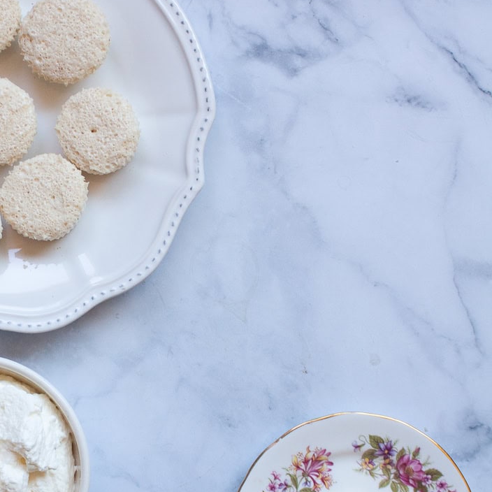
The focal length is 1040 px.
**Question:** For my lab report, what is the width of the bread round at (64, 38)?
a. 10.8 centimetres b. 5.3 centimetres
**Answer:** b.

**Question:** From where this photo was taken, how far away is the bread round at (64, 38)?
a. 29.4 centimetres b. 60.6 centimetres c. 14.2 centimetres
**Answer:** b.

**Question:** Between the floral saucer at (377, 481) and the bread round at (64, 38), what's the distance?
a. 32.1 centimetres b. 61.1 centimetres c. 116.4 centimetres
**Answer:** a.

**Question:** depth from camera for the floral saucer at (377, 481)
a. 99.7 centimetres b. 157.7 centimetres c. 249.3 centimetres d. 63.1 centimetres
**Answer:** d.

